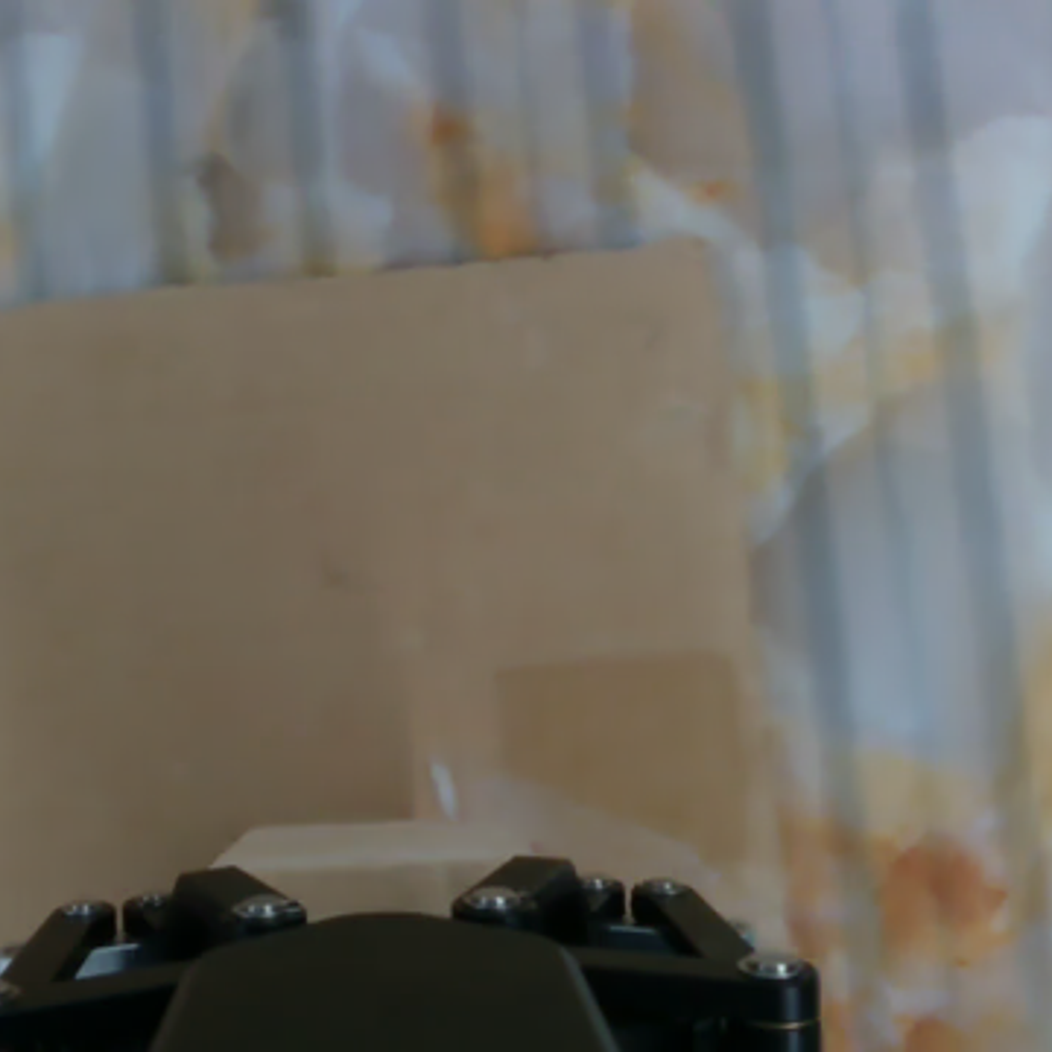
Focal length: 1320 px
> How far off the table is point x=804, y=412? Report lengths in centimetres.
It's 0.0 cm up.
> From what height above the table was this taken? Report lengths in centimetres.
It's 34.8 cm up.
